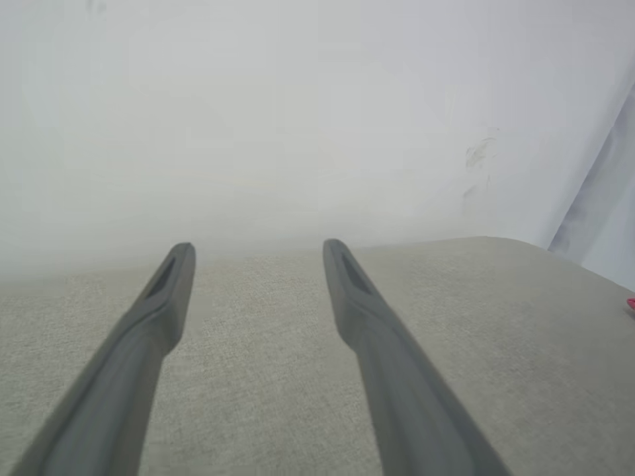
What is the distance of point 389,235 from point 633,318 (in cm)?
40.0

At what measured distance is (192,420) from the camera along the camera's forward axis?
18.4 centimetres

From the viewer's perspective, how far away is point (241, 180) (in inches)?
19.87

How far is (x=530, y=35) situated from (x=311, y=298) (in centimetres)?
71.8

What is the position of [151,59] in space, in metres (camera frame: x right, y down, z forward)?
(-0.206, -0.223, 0.370)

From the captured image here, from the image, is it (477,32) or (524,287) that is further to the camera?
(477,32)

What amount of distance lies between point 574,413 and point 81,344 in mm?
360

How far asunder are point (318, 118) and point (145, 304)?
0.496 meters

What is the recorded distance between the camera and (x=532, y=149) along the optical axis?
840 millimetres

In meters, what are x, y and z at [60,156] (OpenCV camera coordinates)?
(-0.325, -0.104, 0.366)

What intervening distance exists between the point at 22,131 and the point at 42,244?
15.5cm

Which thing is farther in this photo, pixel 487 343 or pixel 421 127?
pixel 421 127

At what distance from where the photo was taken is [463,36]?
58.5cm

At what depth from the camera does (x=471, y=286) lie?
403mm

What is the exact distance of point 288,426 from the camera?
195 mm

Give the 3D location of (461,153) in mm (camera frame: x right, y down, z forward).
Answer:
(304, -182, 723)

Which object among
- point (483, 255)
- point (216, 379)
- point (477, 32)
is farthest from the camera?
point (477, 32)

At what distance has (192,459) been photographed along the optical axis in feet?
0.543

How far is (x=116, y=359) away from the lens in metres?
0.061

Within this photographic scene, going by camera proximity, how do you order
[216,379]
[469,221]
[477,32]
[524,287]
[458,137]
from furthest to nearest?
[469,221] → [458,137] → [477,32] → [524,287] → [216,379]

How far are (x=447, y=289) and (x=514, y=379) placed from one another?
12.6 centimetres

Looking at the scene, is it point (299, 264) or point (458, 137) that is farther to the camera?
point (458, 137)

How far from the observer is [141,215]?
0.451 metres
